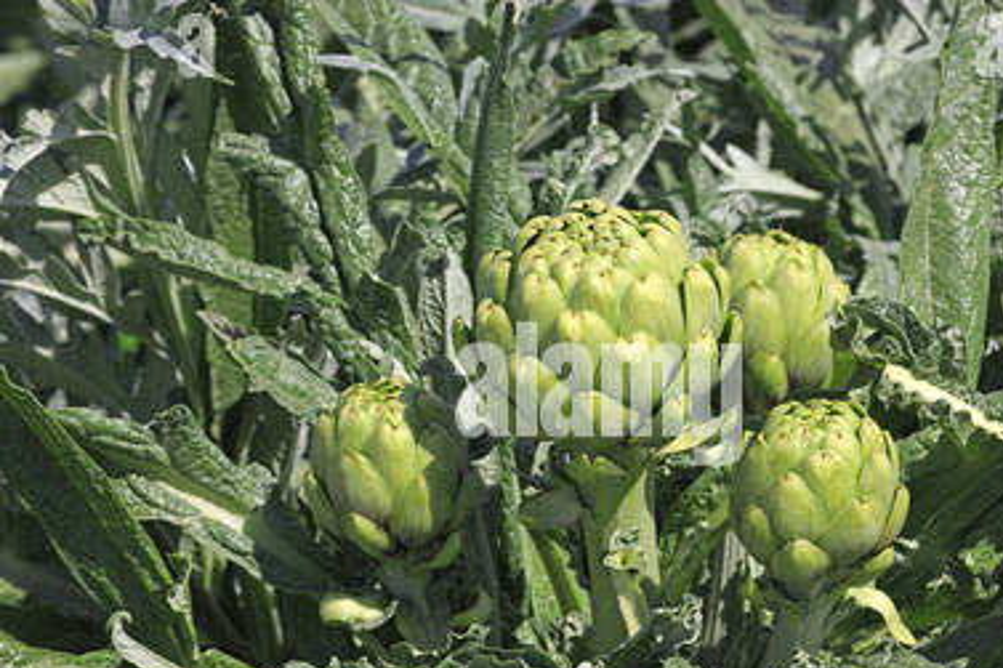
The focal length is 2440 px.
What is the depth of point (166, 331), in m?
1.286
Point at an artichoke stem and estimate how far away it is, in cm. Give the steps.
Pixel: (621, 544)
Opposite edges: (618, 645), (621, 448)
Apparent size = √((621 - 618)² + (645 - 448)²) = 197 px
Real size ≈ 8.5 cm
Depth = focal length · real size / apparent size = 2440 · 8.5 / 197 = 105.3 cm
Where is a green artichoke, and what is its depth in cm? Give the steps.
Pixel: (605, 323)
Opposite edges: (477, 280), (719, 360)
Apparent size = √((719 - 477)² + (360 - 280)²) = 255 px
Real size ≈ 10.2 cm
Depth = focal length · real size / apparent size = 2440 · 10.2 / 255 = 97.6 cm
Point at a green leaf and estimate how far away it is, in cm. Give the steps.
Pixel: (203, 496)
Opposite edges: (62, 411), (331, 581)
Apparent size = √((331 - 62)² + (581 - 411)²) = 318 px
Real size ≈ 14.7 cm
Depth = focal length · real size / apparent size = 2440 · 14.7 / 318 = 112.8 cm
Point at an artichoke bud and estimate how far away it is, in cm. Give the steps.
Pixel: (818, 499)
Opposite edges: (818, 400), (818, 594)
Apparent size = 594 - 400 = 194 px
Real size ≈ 7.8 cm
Depth = focal length · real size / apparent size = 2440 · 7.8 / 194 = 98.1 cm
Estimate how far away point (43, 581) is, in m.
1.248
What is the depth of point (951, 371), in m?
1.120
